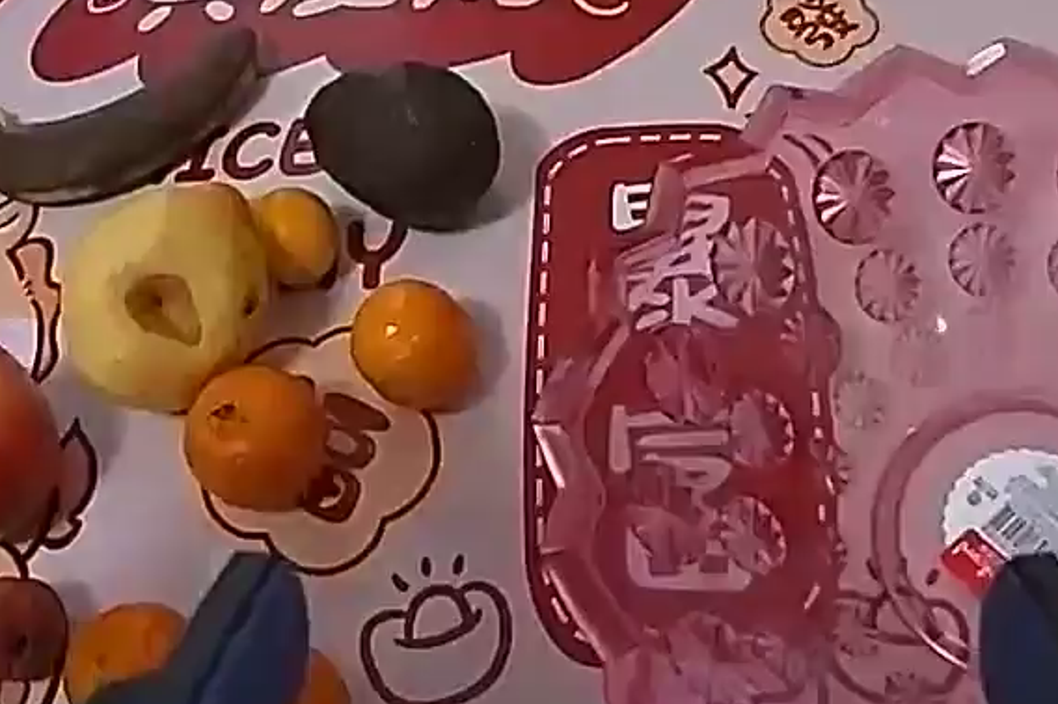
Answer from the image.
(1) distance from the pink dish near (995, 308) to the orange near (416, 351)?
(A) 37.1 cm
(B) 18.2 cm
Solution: B
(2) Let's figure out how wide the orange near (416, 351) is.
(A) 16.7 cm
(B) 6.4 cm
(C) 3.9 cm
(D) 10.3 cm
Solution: C
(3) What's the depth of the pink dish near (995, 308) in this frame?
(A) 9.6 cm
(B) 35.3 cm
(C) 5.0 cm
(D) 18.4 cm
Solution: B
